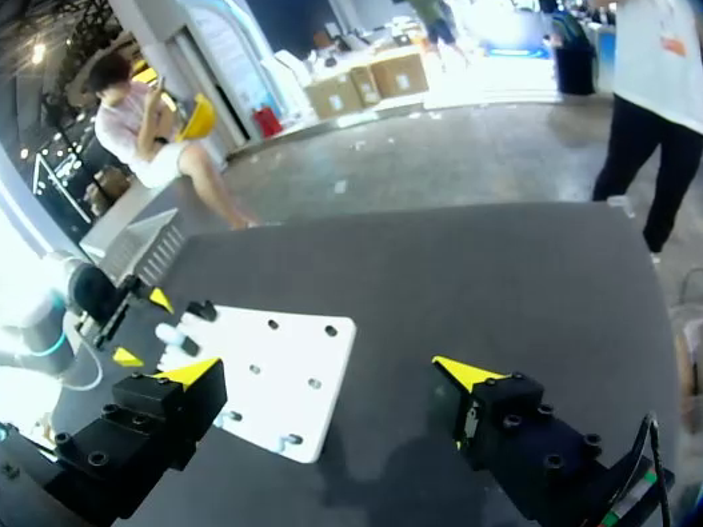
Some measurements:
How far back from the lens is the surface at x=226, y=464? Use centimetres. about 22.6 cm
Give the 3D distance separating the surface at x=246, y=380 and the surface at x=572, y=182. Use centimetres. about 177.5 cm
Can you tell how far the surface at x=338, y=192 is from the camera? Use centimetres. about 189.6 cm
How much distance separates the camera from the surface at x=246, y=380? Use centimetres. about 29.0 cm
